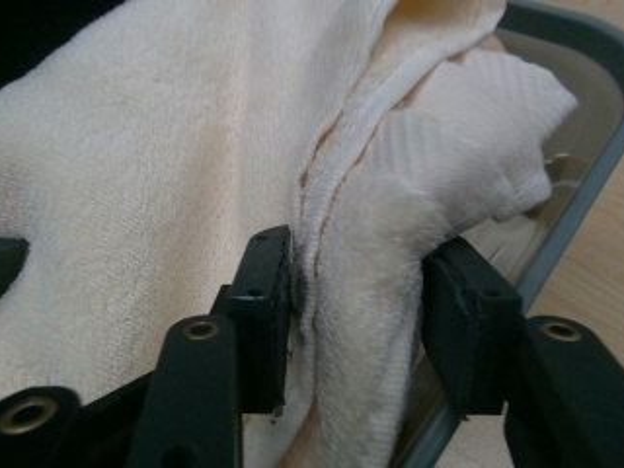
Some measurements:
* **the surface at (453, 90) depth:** 0.089 m
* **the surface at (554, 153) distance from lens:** 0.178 m
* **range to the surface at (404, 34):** 0.096 m
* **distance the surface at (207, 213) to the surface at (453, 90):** 0.071 m
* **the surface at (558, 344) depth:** 0.064 m
